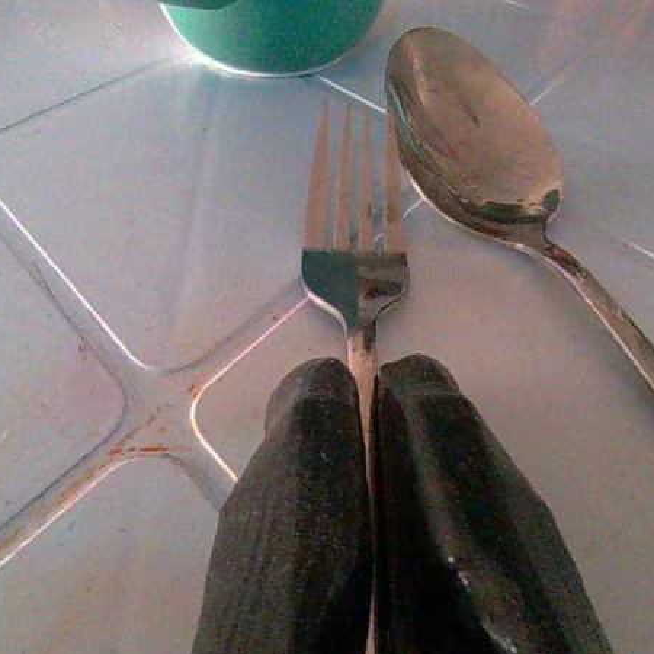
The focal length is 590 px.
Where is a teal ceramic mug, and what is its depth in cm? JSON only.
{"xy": [257, 37], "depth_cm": 17.0}
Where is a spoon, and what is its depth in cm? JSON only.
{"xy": [477, 153], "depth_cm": 13.6}
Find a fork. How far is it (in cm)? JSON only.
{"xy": [355, 275], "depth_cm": 12.6}
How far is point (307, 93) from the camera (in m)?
0.176
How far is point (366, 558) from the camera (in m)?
0.063
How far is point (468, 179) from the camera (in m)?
0.134
